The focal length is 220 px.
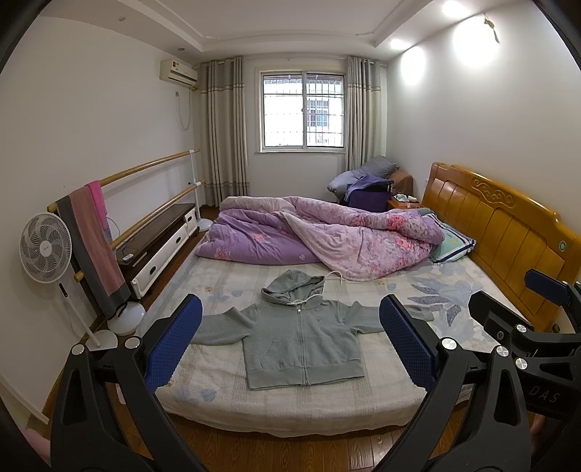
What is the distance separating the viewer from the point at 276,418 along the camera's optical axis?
0.54 metres

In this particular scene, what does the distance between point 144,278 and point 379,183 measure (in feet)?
8.77

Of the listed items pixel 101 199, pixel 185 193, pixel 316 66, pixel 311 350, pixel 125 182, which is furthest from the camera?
pixel 316 66

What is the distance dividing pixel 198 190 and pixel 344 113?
265.5cm

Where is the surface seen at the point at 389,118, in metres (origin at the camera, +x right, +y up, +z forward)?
(1.565, 1.839, 2.965)

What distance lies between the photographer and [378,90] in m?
2.80

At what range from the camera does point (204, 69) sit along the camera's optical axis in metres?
2.76

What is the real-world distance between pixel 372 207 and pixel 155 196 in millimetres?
2643

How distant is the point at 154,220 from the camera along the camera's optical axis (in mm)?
2235

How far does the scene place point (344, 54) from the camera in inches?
102.30

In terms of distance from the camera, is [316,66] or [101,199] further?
[316,66]

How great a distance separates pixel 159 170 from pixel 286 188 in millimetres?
1983

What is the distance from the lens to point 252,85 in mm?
2986

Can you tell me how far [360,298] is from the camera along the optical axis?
3.420ft

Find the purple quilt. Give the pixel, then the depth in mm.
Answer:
(320,236), 1353 mm

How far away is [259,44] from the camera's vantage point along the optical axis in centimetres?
226.3

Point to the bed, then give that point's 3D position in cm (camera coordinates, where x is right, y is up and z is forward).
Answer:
[291,410], at (0.1, -57.0, 55.2)

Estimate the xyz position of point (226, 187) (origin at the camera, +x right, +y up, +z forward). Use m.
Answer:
(-1.074, 0.773, 3.561)

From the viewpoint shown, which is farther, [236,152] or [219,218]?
[236,152]
